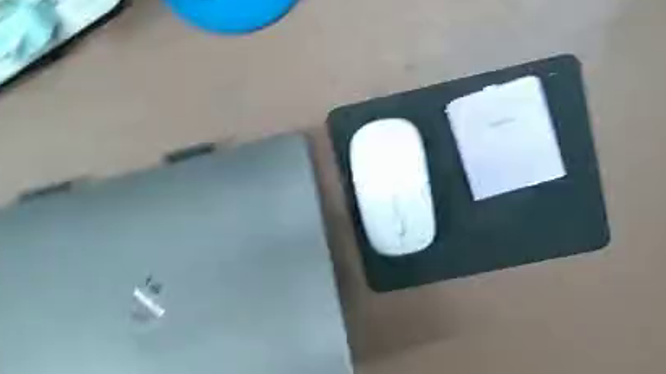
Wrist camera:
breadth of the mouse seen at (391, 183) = 0.06 m
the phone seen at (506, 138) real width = 0.08 m
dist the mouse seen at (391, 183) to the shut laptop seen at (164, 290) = 0.20 m
